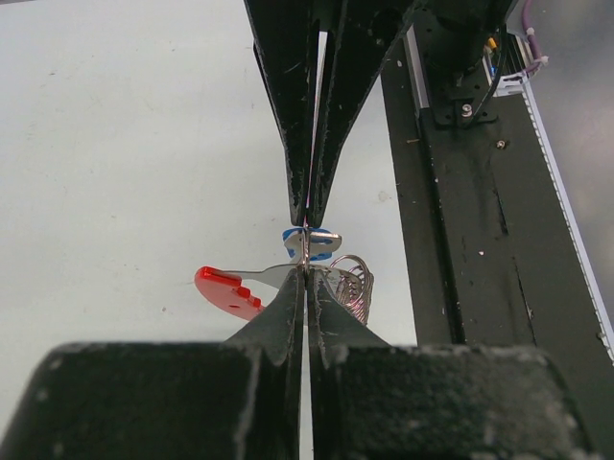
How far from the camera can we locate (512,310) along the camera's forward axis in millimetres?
341

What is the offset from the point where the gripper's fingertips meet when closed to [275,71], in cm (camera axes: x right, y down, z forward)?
(-0.8, -6.5, -3.9)

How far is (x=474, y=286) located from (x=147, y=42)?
54.8 cm

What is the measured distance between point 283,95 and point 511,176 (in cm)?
35.4

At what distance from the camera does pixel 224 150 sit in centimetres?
45.3

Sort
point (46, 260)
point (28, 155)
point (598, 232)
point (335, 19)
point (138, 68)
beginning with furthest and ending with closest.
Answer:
1. point (138, 68)
2. point (28, 155)
3. point (46, 260)
4. point (598, 232)
5. point (335, 19)

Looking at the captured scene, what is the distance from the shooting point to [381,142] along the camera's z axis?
1.426ft

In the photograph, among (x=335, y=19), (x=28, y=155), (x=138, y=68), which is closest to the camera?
(x=335, y=19)

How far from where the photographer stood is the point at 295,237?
6.50 inches

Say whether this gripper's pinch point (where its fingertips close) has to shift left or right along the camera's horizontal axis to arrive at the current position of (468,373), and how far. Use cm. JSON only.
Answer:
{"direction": "right", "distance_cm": 1.6}

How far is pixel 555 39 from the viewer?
460 mm

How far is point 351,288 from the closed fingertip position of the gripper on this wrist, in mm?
44

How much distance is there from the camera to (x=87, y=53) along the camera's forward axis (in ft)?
1.795

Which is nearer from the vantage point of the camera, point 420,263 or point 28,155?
point 420,263

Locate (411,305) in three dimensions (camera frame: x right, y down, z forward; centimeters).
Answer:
(9.7, 6.9, 35.9)

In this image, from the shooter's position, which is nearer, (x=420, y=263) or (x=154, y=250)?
(x=420, y=263)

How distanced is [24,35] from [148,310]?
510 millimetres

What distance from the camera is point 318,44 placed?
4.23 inches

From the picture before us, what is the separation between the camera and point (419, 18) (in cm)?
48.9

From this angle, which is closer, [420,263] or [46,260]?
[420,263]

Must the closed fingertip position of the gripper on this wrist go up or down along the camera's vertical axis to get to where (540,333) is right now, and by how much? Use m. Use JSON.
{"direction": "down", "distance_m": 0.071}

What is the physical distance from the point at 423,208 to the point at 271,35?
0.329 meters

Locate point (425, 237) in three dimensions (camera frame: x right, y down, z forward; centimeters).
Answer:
(11.9, 0.4, 38.9)

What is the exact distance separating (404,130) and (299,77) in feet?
1.187

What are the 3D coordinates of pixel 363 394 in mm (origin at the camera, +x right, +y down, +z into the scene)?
(5, 14, 32)

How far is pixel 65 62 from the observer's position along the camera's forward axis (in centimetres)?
54.5

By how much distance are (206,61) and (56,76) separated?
22.4cm
